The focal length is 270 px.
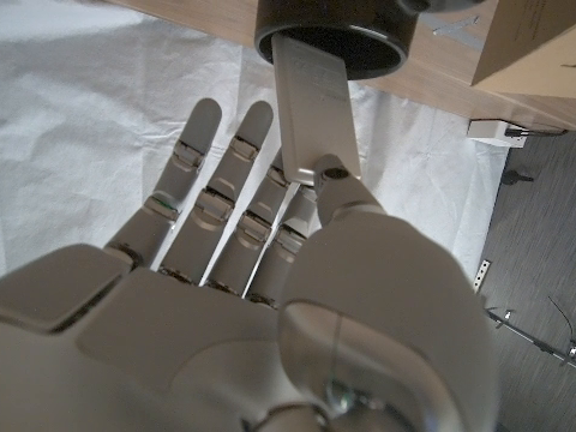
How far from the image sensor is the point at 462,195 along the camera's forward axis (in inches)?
35.90

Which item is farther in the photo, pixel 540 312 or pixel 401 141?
pixel 540 312

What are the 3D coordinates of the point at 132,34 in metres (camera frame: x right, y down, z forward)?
(-0.260, -0.280, 0.420)

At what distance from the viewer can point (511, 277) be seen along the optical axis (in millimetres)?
1906

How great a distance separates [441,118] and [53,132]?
0.890 metres

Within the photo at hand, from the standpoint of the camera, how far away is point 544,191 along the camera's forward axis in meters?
1.819

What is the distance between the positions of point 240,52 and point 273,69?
0.070 m

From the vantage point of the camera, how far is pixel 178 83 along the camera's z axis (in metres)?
0.461

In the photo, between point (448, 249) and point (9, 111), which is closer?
point (9, 111)

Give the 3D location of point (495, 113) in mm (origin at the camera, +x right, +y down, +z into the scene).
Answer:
(500, -231, 730)

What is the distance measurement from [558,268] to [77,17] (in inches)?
93.40

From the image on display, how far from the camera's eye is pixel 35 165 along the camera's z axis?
392 millimetres

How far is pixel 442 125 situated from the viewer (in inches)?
31.33

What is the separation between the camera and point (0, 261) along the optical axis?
0.394 m

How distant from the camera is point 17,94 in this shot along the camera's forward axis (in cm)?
36.1

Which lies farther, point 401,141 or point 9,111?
point 401,141

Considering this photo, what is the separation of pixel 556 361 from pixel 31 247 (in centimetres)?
244.1
